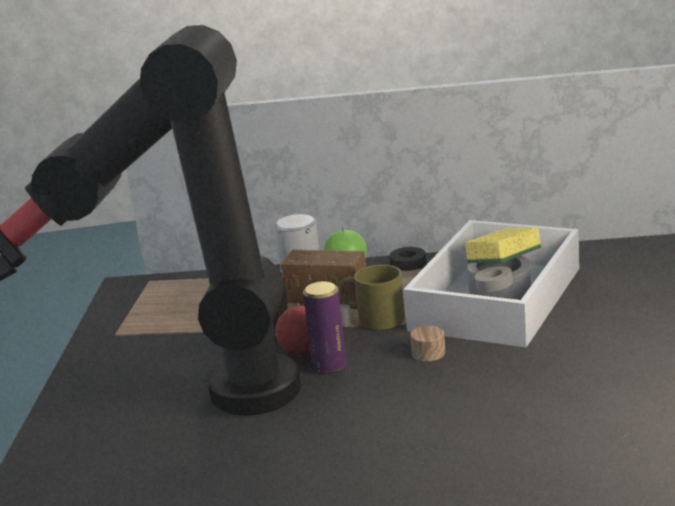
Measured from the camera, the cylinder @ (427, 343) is 5.5ft away.
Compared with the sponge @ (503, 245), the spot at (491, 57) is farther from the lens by 8.5ft.
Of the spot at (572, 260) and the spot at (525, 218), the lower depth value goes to the spot at (572, 260).
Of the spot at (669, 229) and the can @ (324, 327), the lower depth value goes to the can @ (324, 327).
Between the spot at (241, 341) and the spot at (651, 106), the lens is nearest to the spot at (241, 341).
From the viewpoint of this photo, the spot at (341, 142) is 7.7ft away.
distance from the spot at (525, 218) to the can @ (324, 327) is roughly 2.9ft
